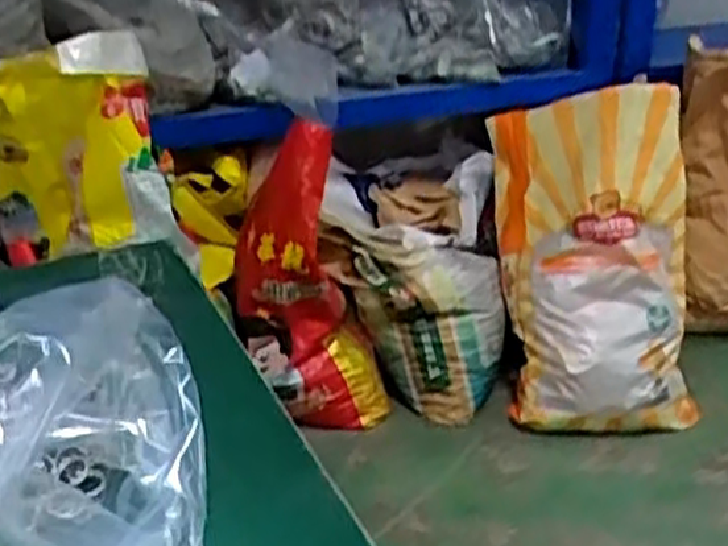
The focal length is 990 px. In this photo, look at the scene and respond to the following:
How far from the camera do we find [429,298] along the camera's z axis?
1886 mm

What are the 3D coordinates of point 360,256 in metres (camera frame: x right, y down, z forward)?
(-0.006, -0.031, 1.835)

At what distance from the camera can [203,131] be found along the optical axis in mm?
1845

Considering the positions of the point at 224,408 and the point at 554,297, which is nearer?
the point at 224,408

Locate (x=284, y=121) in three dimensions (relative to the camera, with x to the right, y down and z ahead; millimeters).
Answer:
(-145, -275, 1797)

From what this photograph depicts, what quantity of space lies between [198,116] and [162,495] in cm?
139.6

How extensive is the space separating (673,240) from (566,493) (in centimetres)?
50.2

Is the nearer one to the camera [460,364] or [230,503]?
[230,503]

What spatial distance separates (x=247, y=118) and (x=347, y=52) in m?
0.265

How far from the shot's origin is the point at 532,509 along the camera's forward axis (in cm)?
166.2

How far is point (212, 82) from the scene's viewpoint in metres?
1.789

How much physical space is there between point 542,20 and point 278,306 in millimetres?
818

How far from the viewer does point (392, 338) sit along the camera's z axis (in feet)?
6.226

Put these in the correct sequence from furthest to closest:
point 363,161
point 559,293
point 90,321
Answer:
point 363,161, point 559,293, point 90,321

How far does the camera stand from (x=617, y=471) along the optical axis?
1.770 m

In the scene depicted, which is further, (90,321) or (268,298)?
(268,298)

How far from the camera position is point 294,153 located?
1.713 meters

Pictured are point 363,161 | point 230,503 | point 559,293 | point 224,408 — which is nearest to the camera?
point 230,503

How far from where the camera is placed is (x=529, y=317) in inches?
72.94

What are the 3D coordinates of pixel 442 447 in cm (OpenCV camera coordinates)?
(14.5, 32.2, 182.2)

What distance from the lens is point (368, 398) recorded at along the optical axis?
1915 millimetres

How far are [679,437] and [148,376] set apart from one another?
5.061 ft

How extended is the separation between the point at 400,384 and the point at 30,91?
91.3cm
